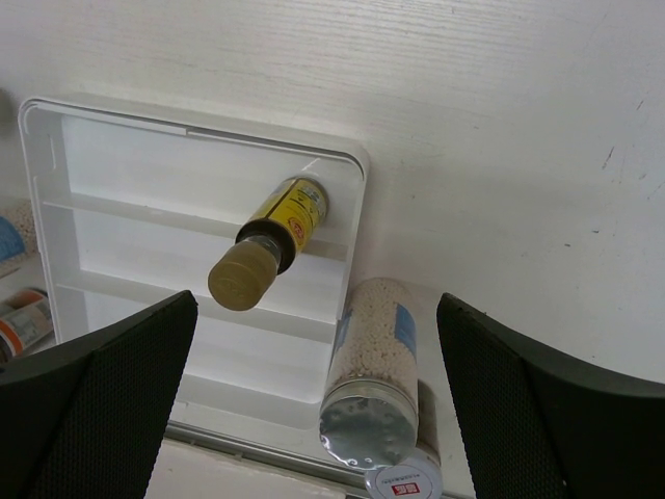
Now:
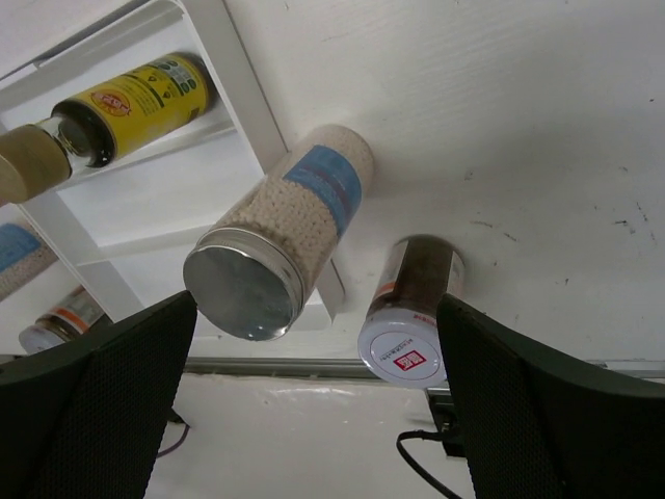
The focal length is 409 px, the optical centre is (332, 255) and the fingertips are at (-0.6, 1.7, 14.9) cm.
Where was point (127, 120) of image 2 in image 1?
[301, 246]
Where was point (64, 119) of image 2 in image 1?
[273, 238]
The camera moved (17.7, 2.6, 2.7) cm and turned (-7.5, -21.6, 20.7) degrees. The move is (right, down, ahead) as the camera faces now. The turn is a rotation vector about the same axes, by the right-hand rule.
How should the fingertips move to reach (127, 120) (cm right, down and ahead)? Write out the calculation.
Same point in image 1: (301, 246)
Lens distortion: small
Corrected for the turn = (301, 246) rotated by (7.5, 21.6, -20.7) degrees = (445, 174)
Shift in x = 445 − 127 = 318 px
Pixels from centre = 445 − 332 = 113 px
Depth = (focal length × move right − pixels from centre × move ahead) / shift = (409 × 17.7 − 113 × 2.7) / 318 = (7239.3 − 305.1) / 318 = 6934.2 / 318 = 21.8 cm
Right of the camera ≈ -11.1 cm
Down from the camera ≈ -7.3 cm
Offset = (right, down, depth) − fingertips = (-11.1, -7.3, 21.8) − (-0.6, 1.7, 14.9) = (-10.5, -9.0, 6.9) cm
Would the fingertips close on that exact spot? no
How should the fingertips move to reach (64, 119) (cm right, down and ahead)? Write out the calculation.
Same point in image 1: (273, 238)
Lens distortion: small
Corrected for the turn = (273, 238) rotated by (7.5, 21.6, -20.7) degrees = (414, 178)
Shift in x = 414 − 64 = 350 px
Pixels from centre = 414 − 332 = 82 px
Depth = (focal length × move right − pixels from centre × move ahead) / shift = (409 × 17.7 − 82 × 2.7) / 350 = (7239.3 − 221.4) / 350 = 7017.9 / 350 = 20.1 cm
Right of the camera ≈ -13.4 cm
Down from the camera ≈ -6.8 cm
Offset = (right, down, depth) − fingertips = (-13.4, -6.8, 20.1) − (-0.6, 1.7, 14.9) = (-12.8, -8.5, 5.2) cm
Would the fingertips close on that exact spot? no
